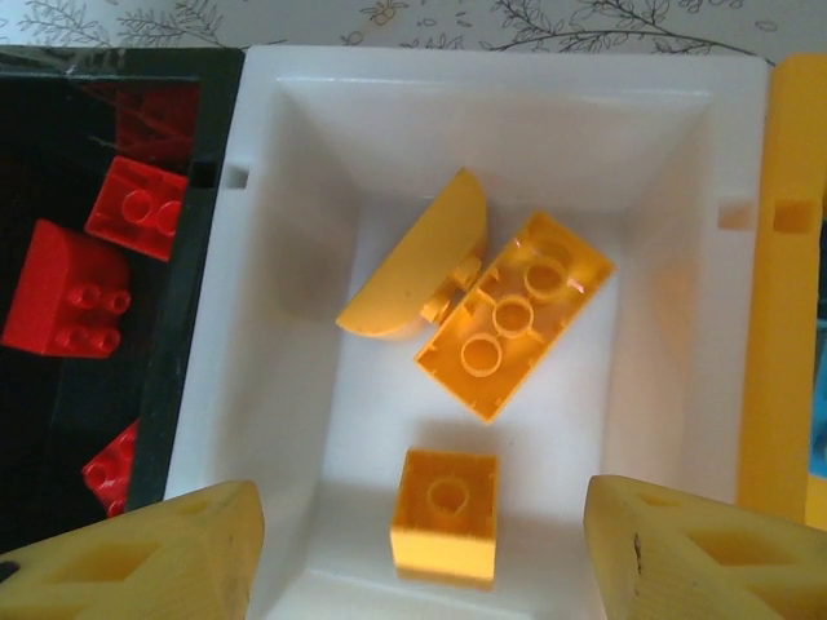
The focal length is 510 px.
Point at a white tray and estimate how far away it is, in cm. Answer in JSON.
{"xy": [636, 149], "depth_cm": 13.4}
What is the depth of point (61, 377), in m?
0.211
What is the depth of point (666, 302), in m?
0.125
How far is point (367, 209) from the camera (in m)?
0.194
